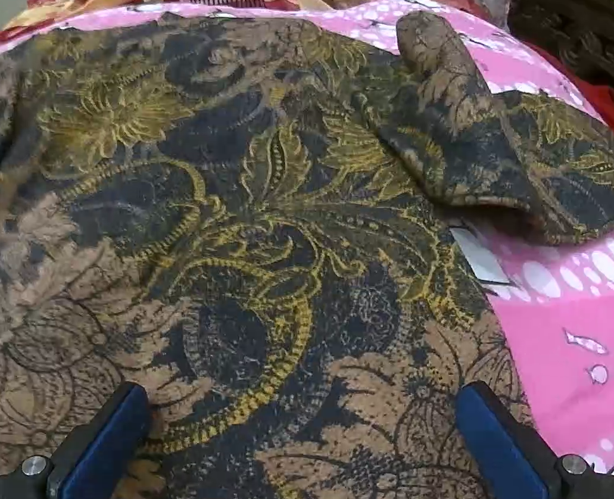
Camera distance of the point at <425, 41>? Estimated at 7.4 inches.
What's the distance from my viewpoint to the white tag located at <482, 258>? It's 6.3 inches away.
Measure how far the white tag located at <482, 258> and the point at <106, 380> are from each other. 6.4 inches
Depth check: which is nearer the camera, the point at <153, 317> or the point at <140, 465>? Should be the point at <140, 465>.
What's the range from the camera to the point at <473, 21>? Depth: 15.4 inches.
Need the farther of the point at <385, 37> and the point at <106, 380> from the camera. Probably the point at <385, 37>.
